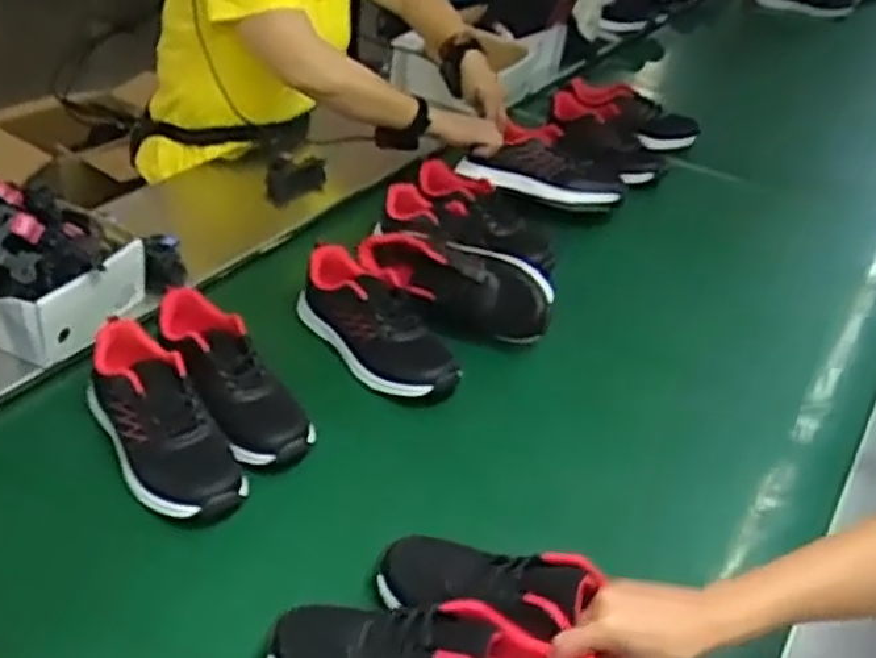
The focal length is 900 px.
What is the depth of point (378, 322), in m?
1.062
